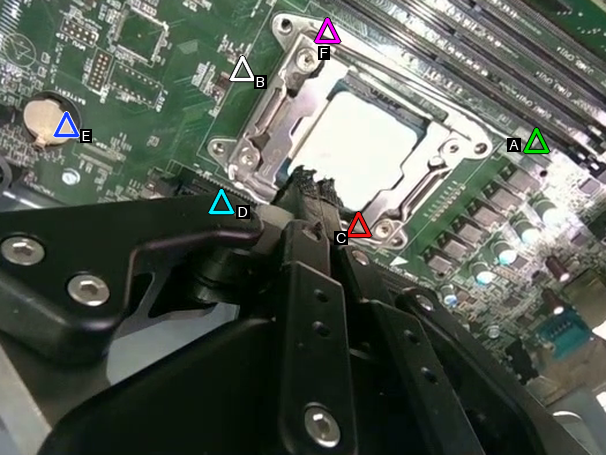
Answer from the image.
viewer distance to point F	17 cm
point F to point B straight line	3 cm
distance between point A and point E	19 cm
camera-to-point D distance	11 cm
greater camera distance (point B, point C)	point C
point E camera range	18 cm
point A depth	19 cm
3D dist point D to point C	11 cm
